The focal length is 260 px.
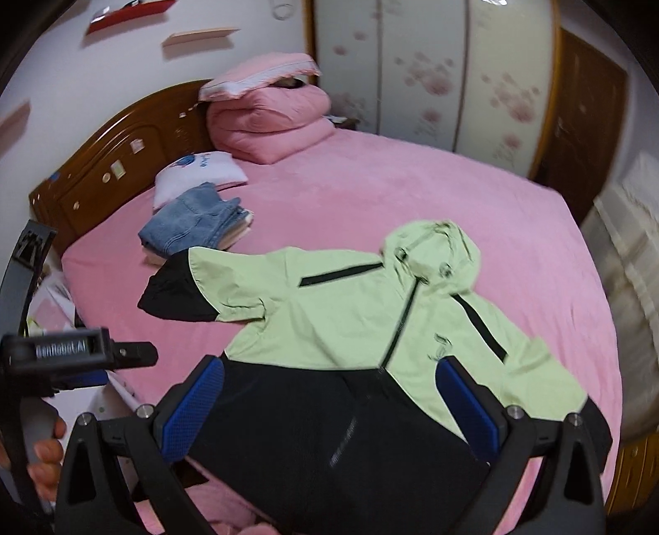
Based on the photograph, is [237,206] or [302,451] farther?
[237,206]

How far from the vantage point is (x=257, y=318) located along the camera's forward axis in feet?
1.598

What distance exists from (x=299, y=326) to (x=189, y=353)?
0.240 m

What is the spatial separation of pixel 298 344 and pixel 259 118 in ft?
3.499

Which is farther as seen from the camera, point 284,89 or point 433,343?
point 284,89

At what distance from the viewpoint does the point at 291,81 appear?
1.147 metres

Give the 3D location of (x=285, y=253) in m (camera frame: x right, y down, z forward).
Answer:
(-0.107, -0.035, 0.613)

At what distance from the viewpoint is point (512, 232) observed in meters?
0.714

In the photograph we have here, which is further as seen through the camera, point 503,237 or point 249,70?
point 249,70

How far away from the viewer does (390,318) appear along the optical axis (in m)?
0.488

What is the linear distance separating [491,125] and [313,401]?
7.069ft

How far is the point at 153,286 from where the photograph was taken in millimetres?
542

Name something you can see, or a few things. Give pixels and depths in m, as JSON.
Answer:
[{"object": "black cuff", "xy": [176, 296], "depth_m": 0.520}, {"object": "pink bed", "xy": [370, 196], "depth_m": 0.856}, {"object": "white pillow", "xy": [200, 176], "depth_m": 0.844}, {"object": "wooden headboard", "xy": [122, 154], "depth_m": 0.797}, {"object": "hooded jacket", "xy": [348, 320], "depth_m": 0.485}]

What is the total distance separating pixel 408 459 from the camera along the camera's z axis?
0.970ft

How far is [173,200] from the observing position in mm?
663

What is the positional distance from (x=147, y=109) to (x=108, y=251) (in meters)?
0.733

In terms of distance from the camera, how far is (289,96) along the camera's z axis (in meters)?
1.088

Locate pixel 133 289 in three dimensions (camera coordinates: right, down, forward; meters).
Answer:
(-0.553, 0.054, 0.554)
